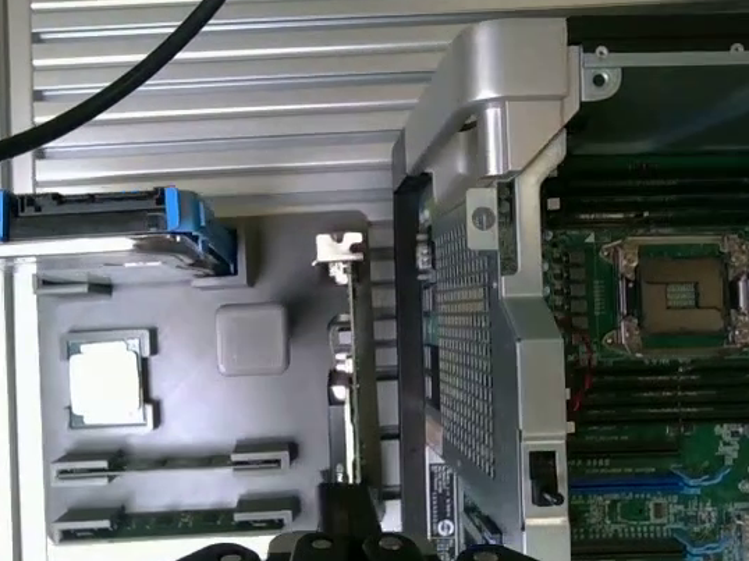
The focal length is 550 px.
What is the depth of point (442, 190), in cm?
30.0
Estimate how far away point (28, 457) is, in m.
0.363
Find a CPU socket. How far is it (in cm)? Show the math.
Location: (682, 284)
Endpoints: (674, 237), (676, 354)
Span in pixels = √((676 − 674)² + (354 − 237)²) = 117 px
Actual span ≈ 7.5 cm
Depth = focal length × actual span / span in pixels = 550 × 7.5 / 117 = 35.3 cm
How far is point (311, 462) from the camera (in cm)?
35.6
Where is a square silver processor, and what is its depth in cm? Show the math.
Location: (106, 396)
Endpoints: (107, 332), (110, 428)
Span in pixels = √((110 − 107)² + (428 − 332)²) = 96 px
Actual span ≈ 6.1 cm
Depth = focal length × actual span / span in pixels = 550 × 6.1 / 96 = 34.9 cm
